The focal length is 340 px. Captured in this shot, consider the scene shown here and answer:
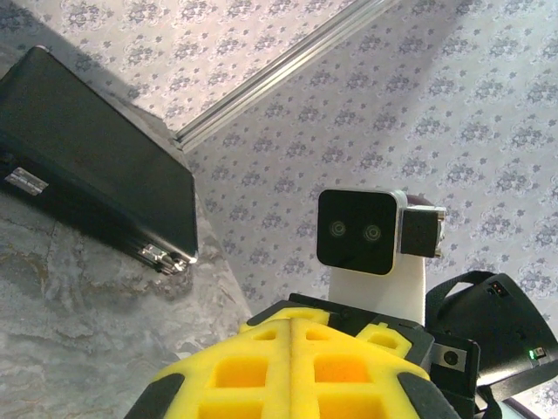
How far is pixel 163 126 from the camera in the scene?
30.70 inches

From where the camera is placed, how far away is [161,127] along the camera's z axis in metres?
0.772

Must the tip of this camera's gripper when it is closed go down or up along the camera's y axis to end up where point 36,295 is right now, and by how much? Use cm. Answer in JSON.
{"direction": "down", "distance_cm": 5.1}

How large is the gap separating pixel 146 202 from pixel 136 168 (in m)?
0.056

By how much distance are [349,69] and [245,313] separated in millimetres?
555

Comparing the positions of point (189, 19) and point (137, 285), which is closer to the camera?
point (137, 285)

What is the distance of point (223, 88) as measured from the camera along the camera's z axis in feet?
2.559

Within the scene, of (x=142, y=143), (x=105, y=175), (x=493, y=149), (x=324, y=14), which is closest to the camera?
(x=105, y=175)

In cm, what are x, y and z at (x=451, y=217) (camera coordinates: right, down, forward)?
(31.0, 1.5, 60.6)

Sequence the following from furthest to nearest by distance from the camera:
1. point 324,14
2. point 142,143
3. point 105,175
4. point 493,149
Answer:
point 324,14 > point 493,149 > point 142,143 > point 105,175

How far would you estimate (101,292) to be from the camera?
0.401m

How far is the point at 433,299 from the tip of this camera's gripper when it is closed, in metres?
0.138

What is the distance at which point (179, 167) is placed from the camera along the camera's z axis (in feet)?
1.958

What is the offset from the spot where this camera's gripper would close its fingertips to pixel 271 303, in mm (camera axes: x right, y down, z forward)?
(-13, 157, 607)

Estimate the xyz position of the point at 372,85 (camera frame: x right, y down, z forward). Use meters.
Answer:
(0.198, -0.256, 0.706)

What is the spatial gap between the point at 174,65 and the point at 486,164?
0.609m

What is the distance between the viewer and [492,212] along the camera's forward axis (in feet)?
1.920

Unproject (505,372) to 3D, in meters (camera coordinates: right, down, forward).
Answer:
(0.126, 0.090, 0.187)

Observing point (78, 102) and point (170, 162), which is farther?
point (170, 162)

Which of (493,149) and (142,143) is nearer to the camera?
(142,143)

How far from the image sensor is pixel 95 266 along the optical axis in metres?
0.411

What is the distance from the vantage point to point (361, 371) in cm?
6.9

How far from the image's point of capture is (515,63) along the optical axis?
0.610 meters

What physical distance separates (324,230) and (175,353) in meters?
0.382

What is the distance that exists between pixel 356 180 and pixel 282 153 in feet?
0.574

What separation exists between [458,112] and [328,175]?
0.268 meters

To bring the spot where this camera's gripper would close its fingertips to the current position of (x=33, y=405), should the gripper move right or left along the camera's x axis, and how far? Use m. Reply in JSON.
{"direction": "left", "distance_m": 0.210}
